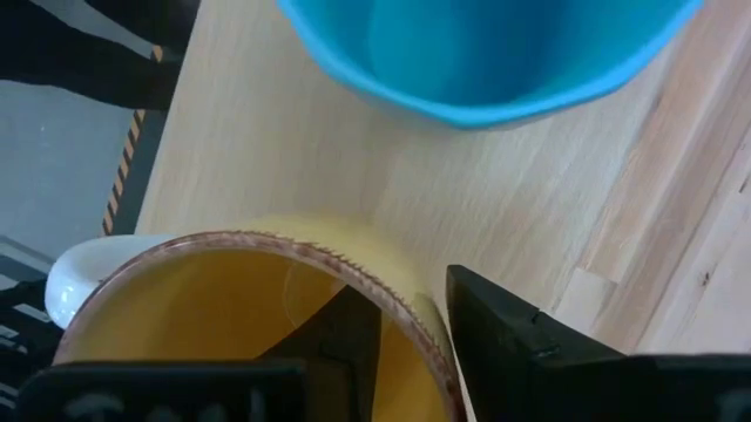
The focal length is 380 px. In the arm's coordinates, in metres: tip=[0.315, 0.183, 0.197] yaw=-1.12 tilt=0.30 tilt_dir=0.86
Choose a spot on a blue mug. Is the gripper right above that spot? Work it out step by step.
Blue mug: at (478, 62)
Where the gripper would land: (417, 238)
Gap right in the image ≈ 0.027 m
Gap up in the image ≈ 0.080 m
Image right, in the arm's axes = (cos(yaw), sin(yaw)) = (cos(-1.12), sin(-1.12)) = (0.436, -0.900)
Image up, in the arm's axes = (-sin(yaw), cos(yaw)) = (0.900, 0.436)
Move = gap right × image right + gap up × image up = 0.027 × (0.436, -0.900) + 0.080 × (0.900, 0.436) = (0.084, 0.011) m
New position = tip + move = (0.315, 0.183) + (0.084, 0.011) = (0.399, 0.194) m
Distance to move = √(0.084² + 0.011²) = 0.085 m
Lined up (within 0.02 m)? 0.085 ≥ 0.02, so no
